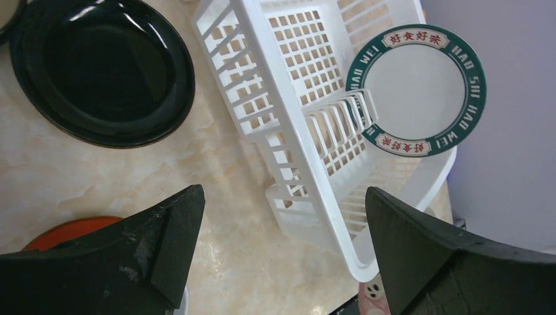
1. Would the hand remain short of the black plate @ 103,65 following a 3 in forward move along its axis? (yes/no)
yes
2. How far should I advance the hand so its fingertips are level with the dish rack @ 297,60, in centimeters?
roughly 30.9 cm
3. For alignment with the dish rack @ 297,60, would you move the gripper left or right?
right
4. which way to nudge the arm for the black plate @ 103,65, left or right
left
